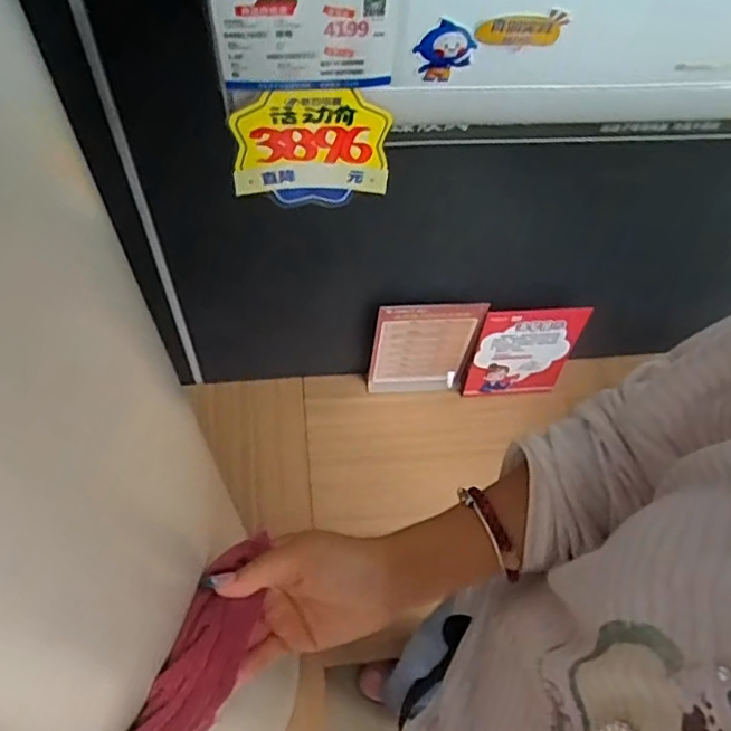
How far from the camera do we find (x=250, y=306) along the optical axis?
130.5 centimetres

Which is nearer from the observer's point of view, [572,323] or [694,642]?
[694,642]

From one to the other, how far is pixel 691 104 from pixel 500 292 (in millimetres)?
572

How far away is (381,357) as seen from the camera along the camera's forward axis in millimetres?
1415

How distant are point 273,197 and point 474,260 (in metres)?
0.54

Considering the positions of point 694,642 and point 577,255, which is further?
point 577,255

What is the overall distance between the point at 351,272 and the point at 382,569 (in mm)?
869

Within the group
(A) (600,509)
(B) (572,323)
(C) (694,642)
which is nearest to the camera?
(C) (694,642)

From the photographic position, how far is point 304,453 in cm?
143.3

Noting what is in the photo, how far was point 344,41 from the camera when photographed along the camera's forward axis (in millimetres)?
539

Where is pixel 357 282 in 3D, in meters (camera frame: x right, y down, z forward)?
(-0.016, -0.158, 1.227)

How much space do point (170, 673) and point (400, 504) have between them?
1087 mm

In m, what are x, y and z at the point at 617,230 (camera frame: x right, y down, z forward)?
(0.393, -0.210, 1.012)

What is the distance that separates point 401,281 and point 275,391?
0.45 meters

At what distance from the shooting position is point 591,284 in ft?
3.88

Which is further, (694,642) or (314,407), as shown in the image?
(314,407)

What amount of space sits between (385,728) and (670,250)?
107.2 cm

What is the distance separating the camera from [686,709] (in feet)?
0.72

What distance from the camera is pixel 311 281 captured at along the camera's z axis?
4.084ft

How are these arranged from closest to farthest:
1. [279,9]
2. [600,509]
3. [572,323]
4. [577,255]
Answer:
[600,509], [279,9], [577,255], [572,323]

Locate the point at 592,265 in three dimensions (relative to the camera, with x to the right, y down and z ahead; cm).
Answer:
(39.1, -17.2, 111.5)

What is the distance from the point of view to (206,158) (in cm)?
107.0

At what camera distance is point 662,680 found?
0.746 ft
